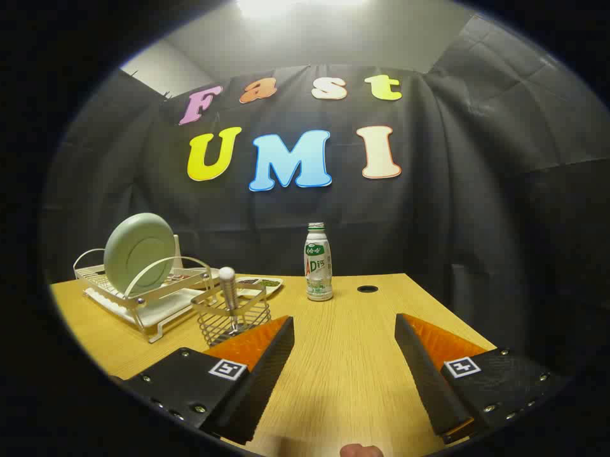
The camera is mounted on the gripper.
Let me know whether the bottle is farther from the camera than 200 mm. Yep.
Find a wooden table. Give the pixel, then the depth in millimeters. (342, 367), 190 mm
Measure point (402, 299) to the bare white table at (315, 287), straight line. I'd need a view that shows the bare white table, and this one doesn't.
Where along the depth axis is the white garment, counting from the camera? I can't find the white garment in this picture.
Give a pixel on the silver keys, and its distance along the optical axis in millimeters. I don't see the silver keys anywhere in the frame.
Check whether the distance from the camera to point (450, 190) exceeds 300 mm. Yep.
